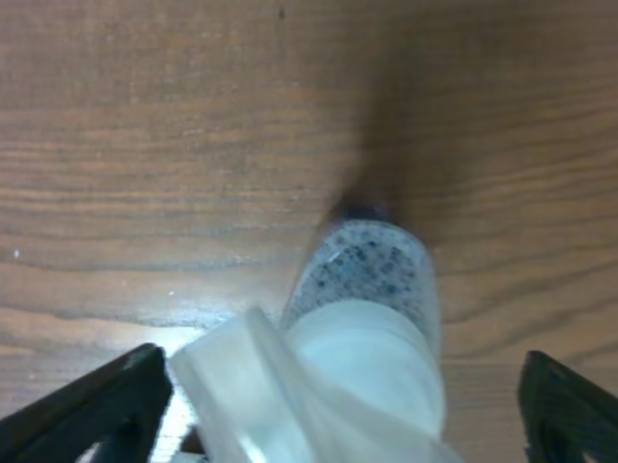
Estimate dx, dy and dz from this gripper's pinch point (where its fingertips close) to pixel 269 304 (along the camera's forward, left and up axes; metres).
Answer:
(0.126, 0.027, -0.004)

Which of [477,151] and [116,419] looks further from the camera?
[477,151]

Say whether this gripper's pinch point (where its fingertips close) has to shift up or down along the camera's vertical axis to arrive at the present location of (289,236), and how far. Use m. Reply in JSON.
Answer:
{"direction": "up", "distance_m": 0.032}

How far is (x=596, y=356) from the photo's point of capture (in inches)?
8.26

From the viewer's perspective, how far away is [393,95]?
0.670 feet

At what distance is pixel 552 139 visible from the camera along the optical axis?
0.20 m

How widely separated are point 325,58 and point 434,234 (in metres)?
0.10

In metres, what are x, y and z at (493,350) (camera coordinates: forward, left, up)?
(0.214, -0.098, -0.063)

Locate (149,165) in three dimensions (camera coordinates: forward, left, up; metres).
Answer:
(0.218, 0.080, 0.034)

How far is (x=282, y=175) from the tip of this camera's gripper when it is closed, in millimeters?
135

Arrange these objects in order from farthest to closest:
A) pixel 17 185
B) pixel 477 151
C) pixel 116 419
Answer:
pixel 17 185, pixel 477 151, pixel 116 419

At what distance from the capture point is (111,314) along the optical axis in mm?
229

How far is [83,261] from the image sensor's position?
8.92 inches

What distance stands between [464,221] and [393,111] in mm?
66

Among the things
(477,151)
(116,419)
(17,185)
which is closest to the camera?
(116,419)

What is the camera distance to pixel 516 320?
211 millimetres

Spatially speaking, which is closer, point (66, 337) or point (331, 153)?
point (331, 153)

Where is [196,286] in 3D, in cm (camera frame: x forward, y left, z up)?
(22.3, 5.8, -2.9)

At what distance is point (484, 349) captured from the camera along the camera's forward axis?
0.703 ft

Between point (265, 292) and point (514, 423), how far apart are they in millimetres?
152

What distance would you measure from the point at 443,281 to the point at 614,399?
0.477ft

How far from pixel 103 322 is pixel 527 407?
0.692 feet

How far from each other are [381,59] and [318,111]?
0.04 m

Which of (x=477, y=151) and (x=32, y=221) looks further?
(x=32, y=221)

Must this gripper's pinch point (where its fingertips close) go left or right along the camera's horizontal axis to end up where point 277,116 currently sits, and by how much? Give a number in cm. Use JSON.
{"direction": "left", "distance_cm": 2.2}

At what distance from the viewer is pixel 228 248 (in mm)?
219

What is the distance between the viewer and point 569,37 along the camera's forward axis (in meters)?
0.19
